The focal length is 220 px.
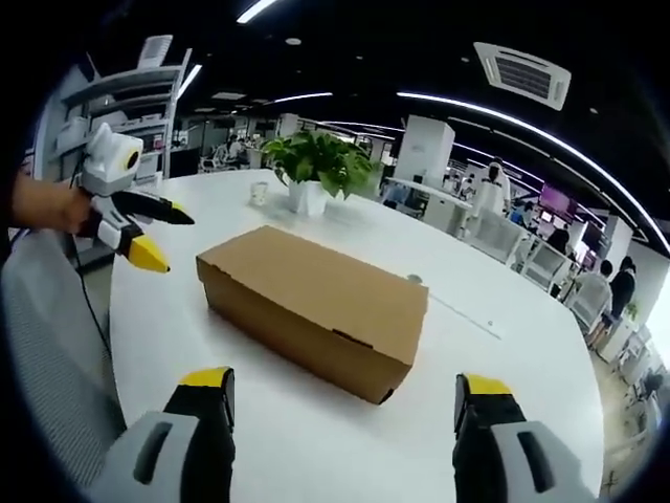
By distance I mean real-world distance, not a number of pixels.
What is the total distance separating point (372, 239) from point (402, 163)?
530.5 cm

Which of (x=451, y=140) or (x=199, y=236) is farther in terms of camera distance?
(x=451, y=140)

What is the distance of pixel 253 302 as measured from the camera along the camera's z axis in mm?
236

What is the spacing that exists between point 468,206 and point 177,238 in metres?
3.197

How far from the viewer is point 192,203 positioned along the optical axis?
688 millimetres

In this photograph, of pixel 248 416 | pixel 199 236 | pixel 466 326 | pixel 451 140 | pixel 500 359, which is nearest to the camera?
pixel 248 416

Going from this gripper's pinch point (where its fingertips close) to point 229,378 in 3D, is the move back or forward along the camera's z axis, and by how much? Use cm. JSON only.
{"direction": "back", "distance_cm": 3.8}

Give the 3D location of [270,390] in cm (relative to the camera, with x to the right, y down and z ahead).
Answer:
(-8.4, 13.7, 21.7)

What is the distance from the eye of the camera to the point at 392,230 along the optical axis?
813 millimetres

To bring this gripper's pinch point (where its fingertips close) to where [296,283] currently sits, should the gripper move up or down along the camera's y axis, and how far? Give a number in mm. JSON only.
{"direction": "up", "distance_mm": 40}

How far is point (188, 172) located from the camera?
1.961 m

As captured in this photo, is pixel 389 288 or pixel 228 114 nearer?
pixel 389 288

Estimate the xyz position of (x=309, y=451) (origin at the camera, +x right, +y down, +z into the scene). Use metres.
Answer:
(-0.034, 0.180, 0.165)

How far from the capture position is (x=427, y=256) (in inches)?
25.99

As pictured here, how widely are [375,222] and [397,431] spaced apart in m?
0.743

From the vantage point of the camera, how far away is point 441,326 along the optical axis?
37.8 cm

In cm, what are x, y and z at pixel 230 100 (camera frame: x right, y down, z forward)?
(-326.1, -493.1, 433.9)

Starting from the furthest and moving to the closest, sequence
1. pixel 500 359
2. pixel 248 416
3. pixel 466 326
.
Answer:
pixel 466 326
pixel 500 359
pixel 248 416

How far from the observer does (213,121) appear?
14.568 feet

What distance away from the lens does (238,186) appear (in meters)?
1.008

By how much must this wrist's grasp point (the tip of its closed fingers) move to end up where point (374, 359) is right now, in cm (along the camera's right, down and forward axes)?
(1.7, 2.8, 6.5)

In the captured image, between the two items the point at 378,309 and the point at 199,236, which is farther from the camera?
the point at 199,236

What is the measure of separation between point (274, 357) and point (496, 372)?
1.190ft

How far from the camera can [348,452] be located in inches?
6.71

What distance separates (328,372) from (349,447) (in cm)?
9.3

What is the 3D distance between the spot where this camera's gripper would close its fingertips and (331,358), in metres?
0.102

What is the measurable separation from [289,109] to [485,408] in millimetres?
7404
